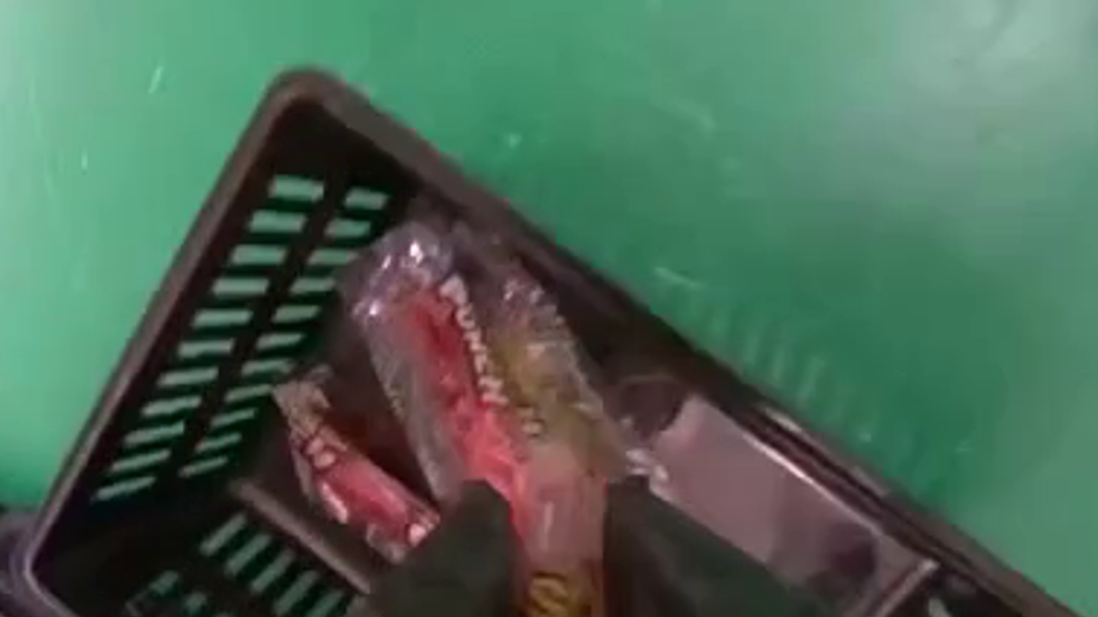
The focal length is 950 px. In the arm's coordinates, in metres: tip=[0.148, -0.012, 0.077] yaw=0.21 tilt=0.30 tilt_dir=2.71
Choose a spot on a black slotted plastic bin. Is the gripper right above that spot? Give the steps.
Black slotted plastic bin: at (216, 379)
Going straight down, the gripper lands at: (617, 398)
Offset right in the image ≈ -0.071 m
Offset up in the image ≈ 0.005 m
Image right, in the arm's axes = (cos(yaw), sin(yaw)) = (cos(0.21), sin(0.21)) = (0.978, 0.208)
Image up, in the arm's axes = (-sin(yaw), cos(yaw)) = (-0.208, 0.978)
Move = offset right × image right + offset up × image up = -0.071 × (0.978, 0.208) + 0.005 × (-0.208, 0.978) = (-0.070, -0.010) m
Target = tip + move = (0.148, -0.012) + (-0.070, -0.010) = (0.078, -0.022) m
Distance to move = √((-0.070)² + (-0.010)²) = 0.071 m
Lined up (within 0.02 m)? 0.071 ≥ 0.02, so no
